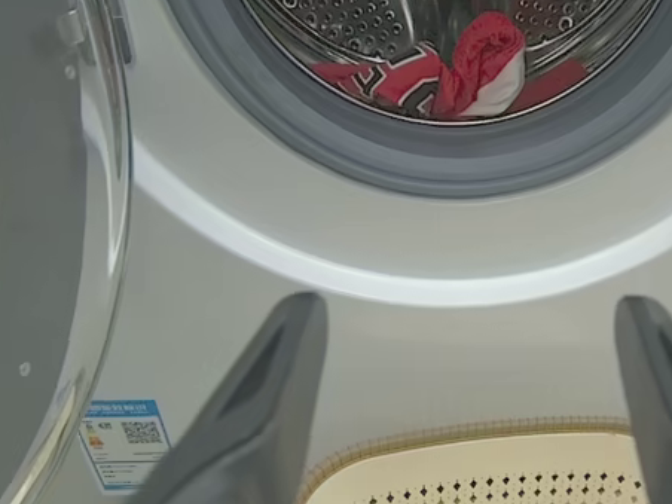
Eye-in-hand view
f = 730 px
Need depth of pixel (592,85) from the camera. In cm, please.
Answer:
Pixel (592,85) sits about 41.4 centimetres away.
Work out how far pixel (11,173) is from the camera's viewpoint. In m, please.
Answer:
Approximately 0.300 metres.
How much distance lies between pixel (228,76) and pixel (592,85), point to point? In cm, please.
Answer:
Looks like 21.1 centimetres.
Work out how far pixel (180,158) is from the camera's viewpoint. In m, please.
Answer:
About 0.443 metres.
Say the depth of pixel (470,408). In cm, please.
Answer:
Around 52.4 centimetres.
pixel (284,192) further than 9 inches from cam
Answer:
yep
